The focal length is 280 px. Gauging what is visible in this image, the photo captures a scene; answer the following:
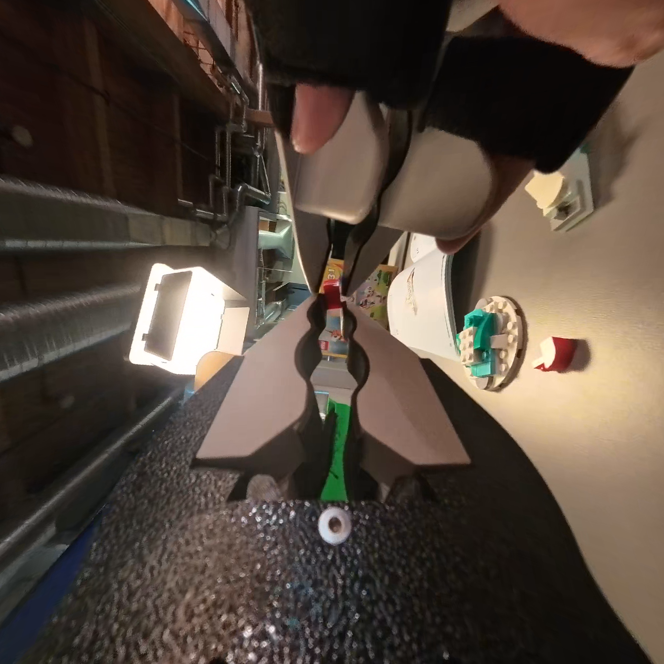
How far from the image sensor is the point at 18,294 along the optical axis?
233.1cm

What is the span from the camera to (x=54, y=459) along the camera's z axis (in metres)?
2.568

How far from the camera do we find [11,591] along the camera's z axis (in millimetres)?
2047

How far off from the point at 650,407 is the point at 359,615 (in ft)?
0.384

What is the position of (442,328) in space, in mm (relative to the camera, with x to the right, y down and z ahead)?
(98, -4, 245)

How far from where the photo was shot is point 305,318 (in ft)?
0.379

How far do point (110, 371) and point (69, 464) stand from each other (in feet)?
3.056

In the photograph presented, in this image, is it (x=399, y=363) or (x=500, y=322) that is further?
(x=500, y=322)

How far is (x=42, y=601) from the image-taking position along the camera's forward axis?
1020mm

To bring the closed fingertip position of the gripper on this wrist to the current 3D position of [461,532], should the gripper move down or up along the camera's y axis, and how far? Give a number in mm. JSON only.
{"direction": "down", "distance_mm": 50}

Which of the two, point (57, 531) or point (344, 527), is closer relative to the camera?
point (344, 527)

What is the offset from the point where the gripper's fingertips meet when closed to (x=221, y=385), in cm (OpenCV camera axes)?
(-3.4, 3.1, -6.8)

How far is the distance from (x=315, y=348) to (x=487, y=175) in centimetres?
7.7

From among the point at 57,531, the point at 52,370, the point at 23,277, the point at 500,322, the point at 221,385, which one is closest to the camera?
the point at 221,385

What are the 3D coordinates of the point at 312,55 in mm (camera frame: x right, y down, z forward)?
(-4, -61, 62)

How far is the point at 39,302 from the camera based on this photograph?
6.115 feet

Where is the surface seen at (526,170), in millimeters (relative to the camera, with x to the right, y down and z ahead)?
(56, -46, 80)

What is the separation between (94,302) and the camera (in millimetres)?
2223

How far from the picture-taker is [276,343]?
0.102m

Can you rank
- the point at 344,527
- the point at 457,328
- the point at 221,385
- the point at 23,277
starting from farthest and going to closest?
the point at 23,277 → the point at 457,328 → the point at 221,385 → the point at 344,527

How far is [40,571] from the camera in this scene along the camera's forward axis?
2.154 metres

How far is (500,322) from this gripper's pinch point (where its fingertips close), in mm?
107

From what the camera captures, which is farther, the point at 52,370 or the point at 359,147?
the point at 52,370

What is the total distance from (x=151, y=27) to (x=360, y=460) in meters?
4.225

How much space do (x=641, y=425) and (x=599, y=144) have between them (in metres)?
0.122

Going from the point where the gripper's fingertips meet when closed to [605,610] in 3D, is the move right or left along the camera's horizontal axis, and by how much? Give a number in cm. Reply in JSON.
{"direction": "right", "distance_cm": 4.3}

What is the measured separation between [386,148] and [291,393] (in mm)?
68
